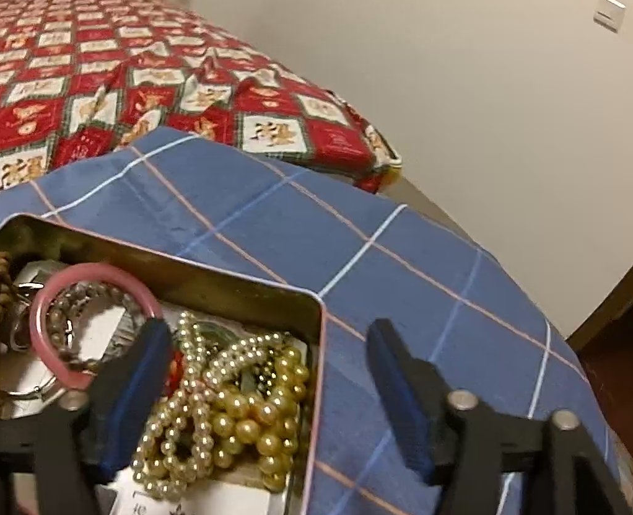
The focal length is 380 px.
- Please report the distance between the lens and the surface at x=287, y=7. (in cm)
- Estimated at 174.3 cm.
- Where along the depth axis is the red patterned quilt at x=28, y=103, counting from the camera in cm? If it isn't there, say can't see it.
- Its depth is about 32.5 cm.
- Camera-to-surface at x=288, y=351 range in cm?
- The camera is 20.6 cm from the surface at x=288, y=351.
